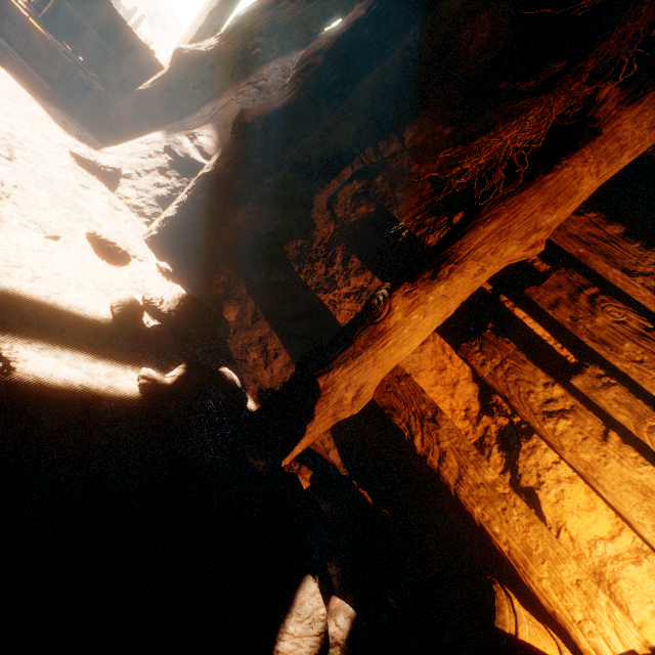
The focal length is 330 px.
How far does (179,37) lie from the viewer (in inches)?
2854

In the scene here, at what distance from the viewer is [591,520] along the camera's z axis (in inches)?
70.2

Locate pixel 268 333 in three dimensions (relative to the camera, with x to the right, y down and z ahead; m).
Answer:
(-0.50, 0.05, 2.78)

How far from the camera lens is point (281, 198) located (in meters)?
2.94

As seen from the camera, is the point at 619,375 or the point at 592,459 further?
the point at 619,375

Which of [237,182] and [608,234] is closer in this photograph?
[608,234]

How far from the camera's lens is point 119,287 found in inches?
76.7

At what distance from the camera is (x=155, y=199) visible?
302cm

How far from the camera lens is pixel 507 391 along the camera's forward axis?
1712 mm

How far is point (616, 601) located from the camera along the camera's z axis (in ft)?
5.59

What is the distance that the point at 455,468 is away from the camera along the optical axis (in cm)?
170

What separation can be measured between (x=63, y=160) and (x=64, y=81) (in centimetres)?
124

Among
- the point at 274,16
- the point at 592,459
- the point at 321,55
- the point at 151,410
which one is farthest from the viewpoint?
the point at 274,16

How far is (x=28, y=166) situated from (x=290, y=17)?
263 centimetres

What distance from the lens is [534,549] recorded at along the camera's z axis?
1509 mm

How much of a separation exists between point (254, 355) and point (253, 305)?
446 mm

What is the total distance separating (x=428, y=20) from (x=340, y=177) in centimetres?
145

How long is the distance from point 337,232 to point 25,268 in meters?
2.01

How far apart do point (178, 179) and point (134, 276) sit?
139cm

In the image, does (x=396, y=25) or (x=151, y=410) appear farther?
(x=396, y=25)

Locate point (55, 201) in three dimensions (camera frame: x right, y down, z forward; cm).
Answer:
(-170, -79, 205)

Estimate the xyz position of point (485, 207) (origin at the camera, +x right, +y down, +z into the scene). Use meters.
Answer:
(0.77, -0.59, 1.60)

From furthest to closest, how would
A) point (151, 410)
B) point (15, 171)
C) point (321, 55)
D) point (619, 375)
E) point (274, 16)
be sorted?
point (274, 16) → point (321, 55) → point (15, 171) → point (619, 375) → point (151, 410)
